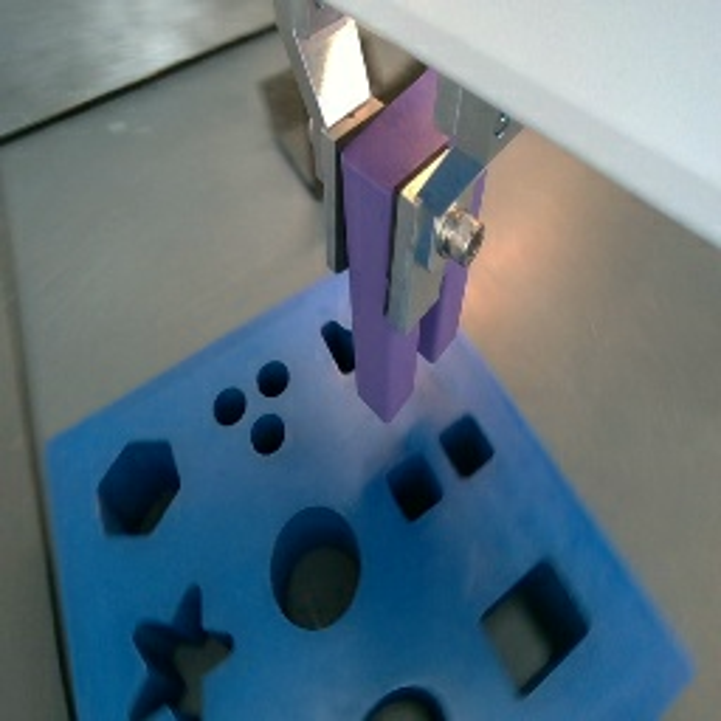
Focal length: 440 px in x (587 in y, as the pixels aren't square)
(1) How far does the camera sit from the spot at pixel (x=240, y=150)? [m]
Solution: Roughly 0.428 m
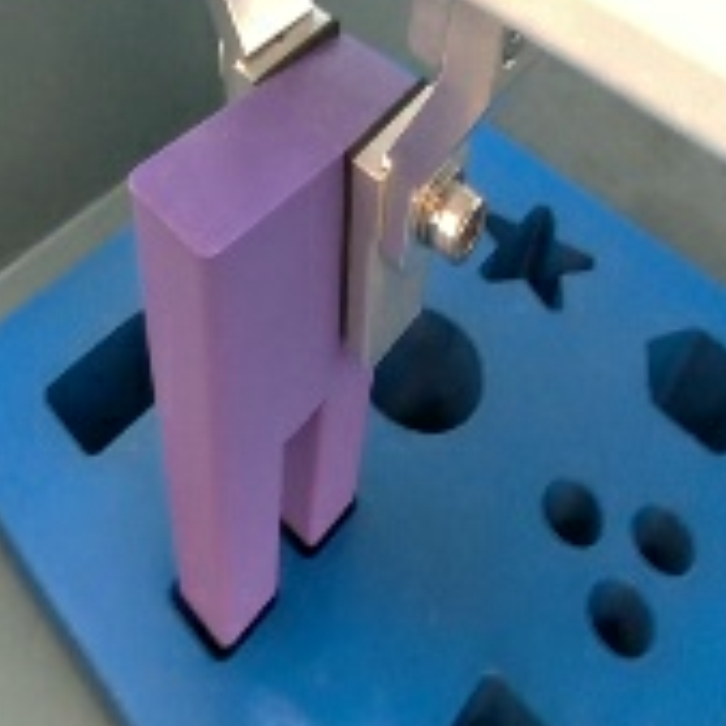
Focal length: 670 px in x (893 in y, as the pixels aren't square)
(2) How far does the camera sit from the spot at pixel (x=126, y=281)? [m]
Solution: Roughly 0.234 m
